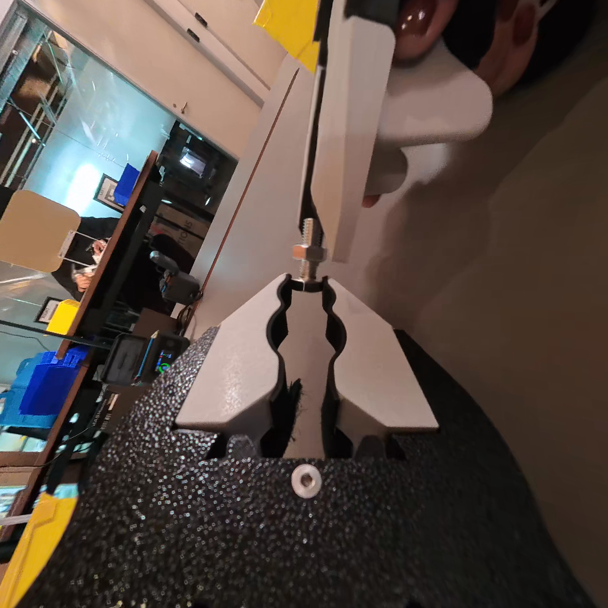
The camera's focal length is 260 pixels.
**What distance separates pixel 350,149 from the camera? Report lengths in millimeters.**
78 millimetres

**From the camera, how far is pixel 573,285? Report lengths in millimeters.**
89 millimetres

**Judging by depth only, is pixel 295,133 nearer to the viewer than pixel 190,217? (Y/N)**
Y

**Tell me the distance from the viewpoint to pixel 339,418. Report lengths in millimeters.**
73 millimetres

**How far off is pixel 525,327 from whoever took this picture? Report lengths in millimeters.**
95 millimetres

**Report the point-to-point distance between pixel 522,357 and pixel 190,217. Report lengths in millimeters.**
4256 millimetres

